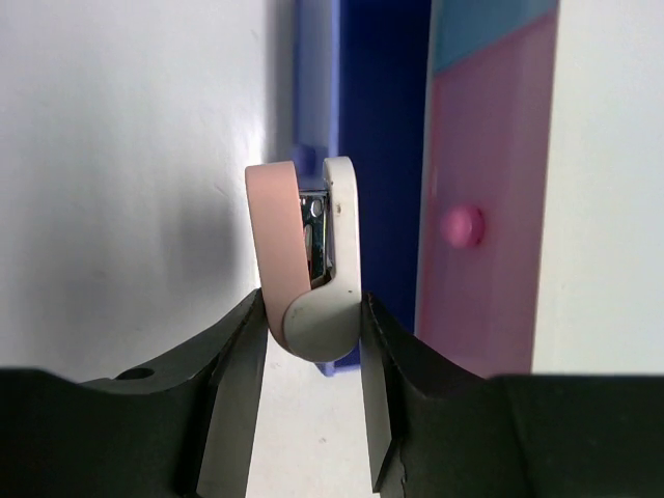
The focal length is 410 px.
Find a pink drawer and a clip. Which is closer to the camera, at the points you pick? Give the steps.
Pink drawer: at (490, 103), depth ≈ 16.1 cm
Clip: at (305, 230), depth ≈ 13.0 cm
Depths: 13.0 < 16.1
Answer: clip
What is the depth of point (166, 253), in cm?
24.5
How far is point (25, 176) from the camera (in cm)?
21.8
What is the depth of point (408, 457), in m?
0.061
